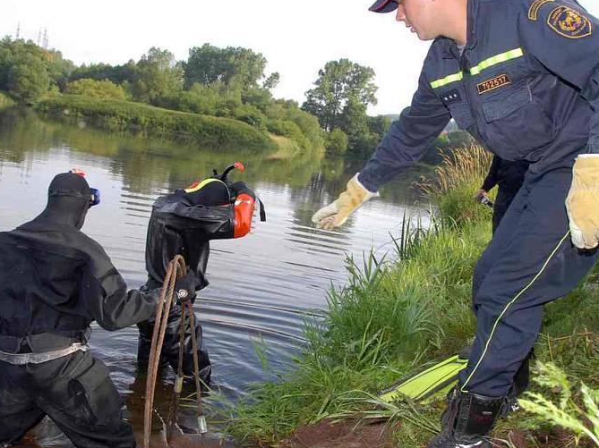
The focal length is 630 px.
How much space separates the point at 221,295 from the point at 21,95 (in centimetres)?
5305

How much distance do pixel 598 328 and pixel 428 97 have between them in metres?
2.15

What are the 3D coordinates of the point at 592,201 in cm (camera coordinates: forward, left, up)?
(229, -106, 8)

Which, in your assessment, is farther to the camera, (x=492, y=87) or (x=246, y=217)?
(x=246, y=217)

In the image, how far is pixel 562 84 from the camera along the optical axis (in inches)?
104

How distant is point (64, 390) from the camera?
323 cm

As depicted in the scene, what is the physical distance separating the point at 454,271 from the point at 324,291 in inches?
84.2

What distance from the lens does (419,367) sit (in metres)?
3.97

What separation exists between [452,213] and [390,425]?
6.32 metres

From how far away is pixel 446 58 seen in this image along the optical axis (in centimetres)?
294

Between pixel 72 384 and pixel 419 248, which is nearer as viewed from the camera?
pixel 72 384

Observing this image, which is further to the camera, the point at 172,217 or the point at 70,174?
the point at 172,217

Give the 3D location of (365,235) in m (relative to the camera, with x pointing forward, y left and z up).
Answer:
(12.67, -1.33, -0.24)

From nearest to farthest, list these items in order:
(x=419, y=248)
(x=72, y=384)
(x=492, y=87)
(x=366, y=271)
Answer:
(x=492, y=87)
(x=72, y=384)
(x=366, y=271)
(x=419, y=248)

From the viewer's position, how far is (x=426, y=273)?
6.09 metres

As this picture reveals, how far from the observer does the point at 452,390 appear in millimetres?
2903

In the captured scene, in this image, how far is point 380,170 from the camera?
358 cm

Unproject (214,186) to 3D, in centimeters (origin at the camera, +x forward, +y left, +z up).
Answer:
(462, 63, 28)

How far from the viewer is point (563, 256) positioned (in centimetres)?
259

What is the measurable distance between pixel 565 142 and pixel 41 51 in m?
71.8

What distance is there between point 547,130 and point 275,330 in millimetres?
4020

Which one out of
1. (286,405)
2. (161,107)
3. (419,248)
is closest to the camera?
(286,405)

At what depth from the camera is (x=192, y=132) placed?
160ft
